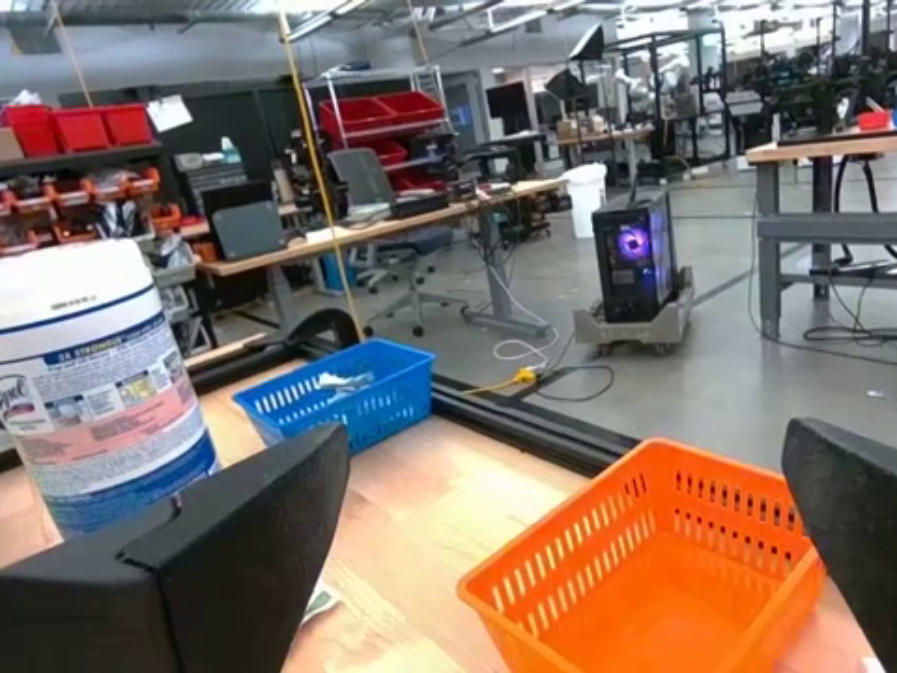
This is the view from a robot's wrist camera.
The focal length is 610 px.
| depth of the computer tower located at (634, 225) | 2.37 m |
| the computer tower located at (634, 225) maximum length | 0.48 m |
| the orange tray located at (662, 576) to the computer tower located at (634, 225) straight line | 2.17 m |
